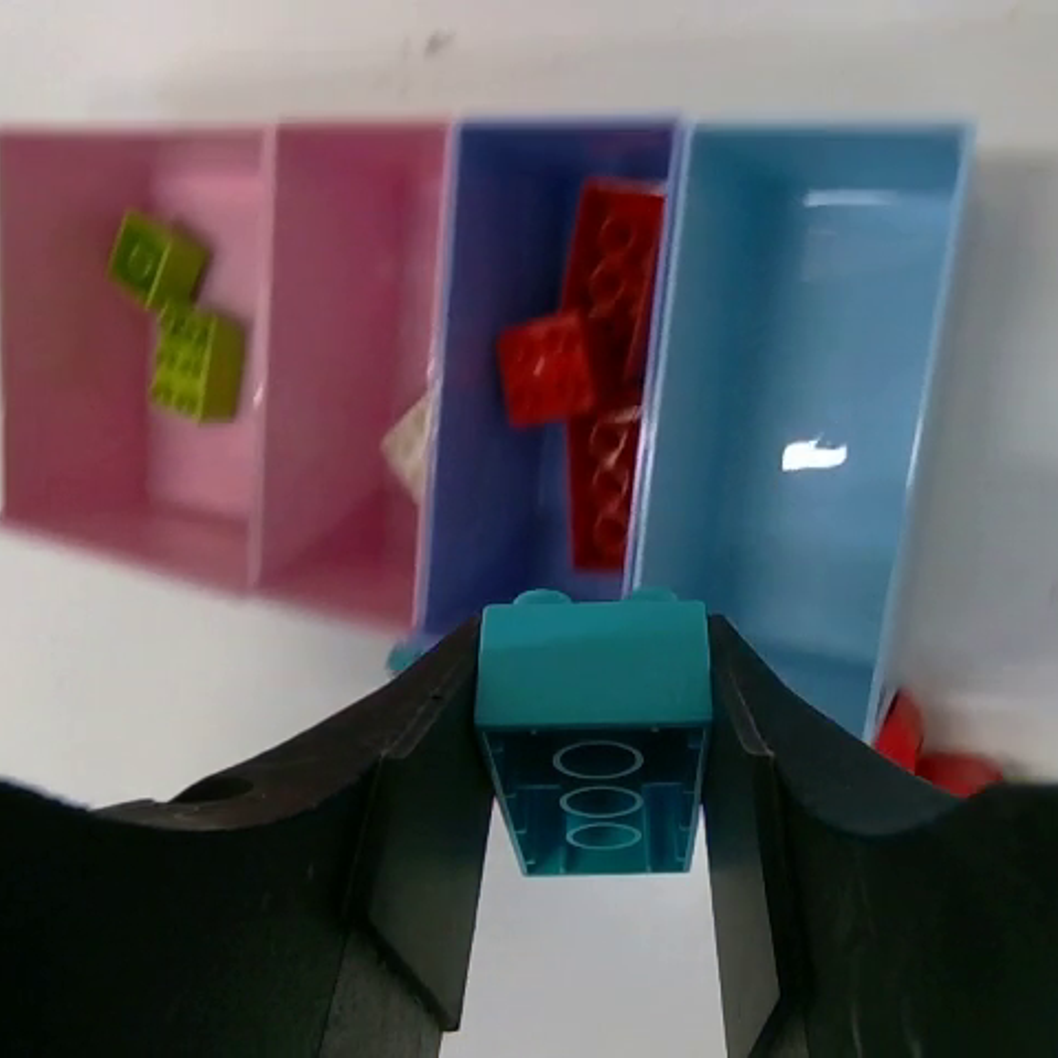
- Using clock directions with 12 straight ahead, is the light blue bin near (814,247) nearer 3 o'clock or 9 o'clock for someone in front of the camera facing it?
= 9 o'clock
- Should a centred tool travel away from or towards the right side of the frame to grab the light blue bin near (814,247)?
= towards
